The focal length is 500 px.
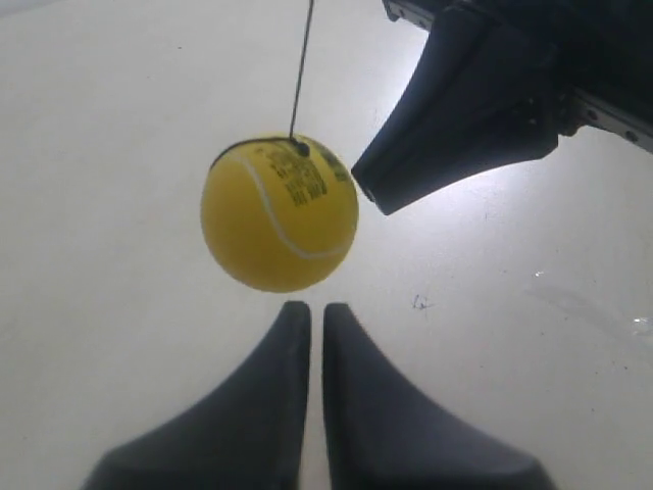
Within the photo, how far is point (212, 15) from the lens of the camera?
614 millimetres

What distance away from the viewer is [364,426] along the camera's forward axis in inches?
2.58

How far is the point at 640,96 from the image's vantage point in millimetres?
119

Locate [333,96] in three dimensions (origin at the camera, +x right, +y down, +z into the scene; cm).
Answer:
(0.8, -12.0, 47.8)

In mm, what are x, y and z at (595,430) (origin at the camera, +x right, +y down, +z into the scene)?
(126, 97, 236)

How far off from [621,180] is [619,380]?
21.9 centimetres

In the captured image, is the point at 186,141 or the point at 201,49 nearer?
the point at 186,141

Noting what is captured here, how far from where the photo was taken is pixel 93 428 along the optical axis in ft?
0.68

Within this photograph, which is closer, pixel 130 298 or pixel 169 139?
pixel 130 298

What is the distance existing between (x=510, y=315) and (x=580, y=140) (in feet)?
0.85

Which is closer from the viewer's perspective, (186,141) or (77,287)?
(77,287)

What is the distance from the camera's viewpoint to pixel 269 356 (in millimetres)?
88

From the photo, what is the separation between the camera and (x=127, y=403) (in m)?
0.22

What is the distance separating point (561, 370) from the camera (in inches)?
10.22

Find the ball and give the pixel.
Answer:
[281,213]

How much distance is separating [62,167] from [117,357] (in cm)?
16.6

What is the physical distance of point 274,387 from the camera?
0.08 m

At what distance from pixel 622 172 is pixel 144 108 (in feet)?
1.33
